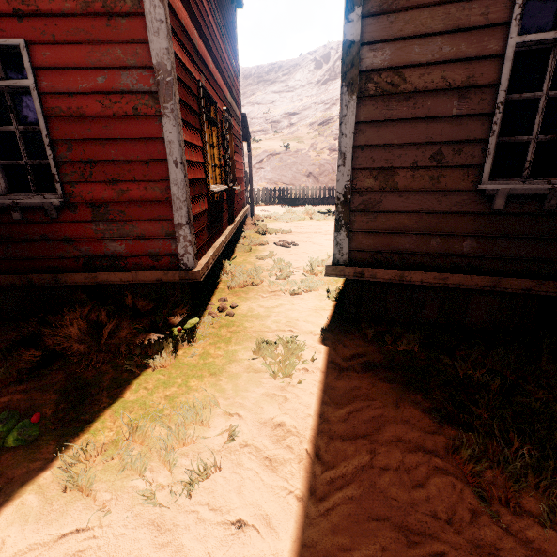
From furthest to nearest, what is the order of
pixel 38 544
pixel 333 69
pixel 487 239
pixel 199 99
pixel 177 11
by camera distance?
pixel 333 69, pixel 199 99, pixel 177 11, pixel 487 239, pixel 38 544

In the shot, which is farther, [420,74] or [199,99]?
[199,99]

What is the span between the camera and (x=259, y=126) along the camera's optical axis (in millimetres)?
36827

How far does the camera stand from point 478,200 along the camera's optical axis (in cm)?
284

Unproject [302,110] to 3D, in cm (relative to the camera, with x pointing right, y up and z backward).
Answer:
(296, 2014, -3615)

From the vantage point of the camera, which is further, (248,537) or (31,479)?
(31,479)

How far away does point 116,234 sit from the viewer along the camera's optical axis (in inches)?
140

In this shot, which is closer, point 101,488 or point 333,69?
point 101,488

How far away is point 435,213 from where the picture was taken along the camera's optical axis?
3.00 meters

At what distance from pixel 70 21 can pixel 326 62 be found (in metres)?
53.4

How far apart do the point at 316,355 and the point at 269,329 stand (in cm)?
76

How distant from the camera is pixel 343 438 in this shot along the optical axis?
213cm

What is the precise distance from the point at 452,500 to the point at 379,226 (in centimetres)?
236

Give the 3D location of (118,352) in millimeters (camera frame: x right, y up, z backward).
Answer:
(-1575, -735, -2994)

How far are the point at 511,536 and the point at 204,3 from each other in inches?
274

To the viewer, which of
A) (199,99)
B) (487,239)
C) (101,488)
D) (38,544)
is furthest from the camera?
(199,99)

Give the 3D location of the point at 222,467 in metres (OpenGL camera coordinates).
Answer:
(-0.36, -1.21, -1.93)

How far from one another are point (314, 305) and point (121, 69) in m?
3.43

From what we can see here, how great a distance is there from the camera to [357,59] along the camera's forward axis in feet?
9.13

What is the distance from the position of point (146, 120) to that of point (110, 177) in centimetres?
74

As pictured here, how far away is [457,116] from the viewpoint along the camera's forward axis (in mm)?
2688

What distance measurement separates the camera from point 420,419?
7.36 feet

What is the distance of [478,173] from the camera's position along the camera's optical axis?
2.77 meters
